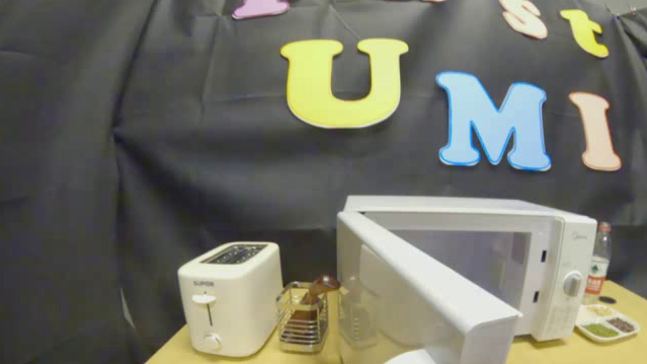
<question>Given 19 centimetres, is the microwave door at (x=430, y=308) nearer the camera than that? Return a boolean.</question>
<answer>true</answer>
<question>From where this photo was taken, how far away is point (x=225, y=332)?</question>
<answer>46.9 centimetres</answer>
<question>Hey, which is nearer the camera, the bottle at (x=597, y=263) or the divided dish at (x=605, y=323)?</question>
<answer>the divided dish</answer>
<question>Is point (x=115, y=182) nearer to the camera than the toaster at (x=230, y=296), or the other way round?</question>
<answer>the toaster at (x=230, y=296)</answer>
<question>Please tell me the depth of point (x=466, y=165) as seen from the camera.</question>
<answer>84.3 centimetres</answer>
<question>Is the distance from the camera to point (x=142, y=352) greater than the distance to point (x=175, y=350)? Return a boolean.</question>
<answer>true</answer>
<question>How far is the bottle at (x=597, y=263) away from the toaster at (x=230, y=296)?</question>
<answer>84.9 centimetres</answer>
